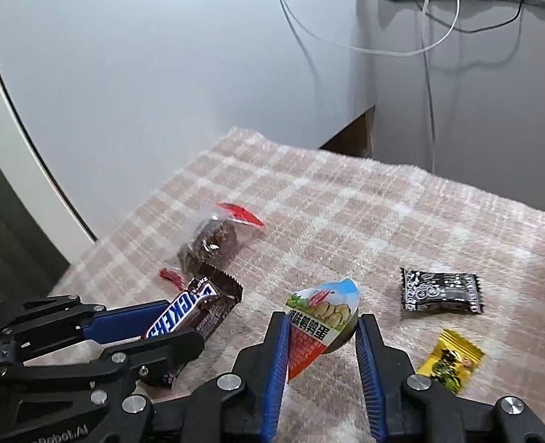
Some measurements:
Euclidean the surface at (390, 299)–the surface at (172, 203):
22.7cm.
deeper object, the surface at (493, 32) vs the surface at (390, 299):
The surface at (493, 32).
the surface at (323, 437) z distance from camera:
12.3cm.
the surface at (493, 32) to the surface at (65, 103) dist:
62.3cm.
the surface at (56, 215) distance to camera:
27.1cm.
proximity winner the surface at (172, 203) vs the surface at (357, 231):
The surface at (357, 231).
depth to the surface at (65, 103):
24.8cm.
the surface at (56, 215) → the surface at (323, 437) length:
31.0cm.
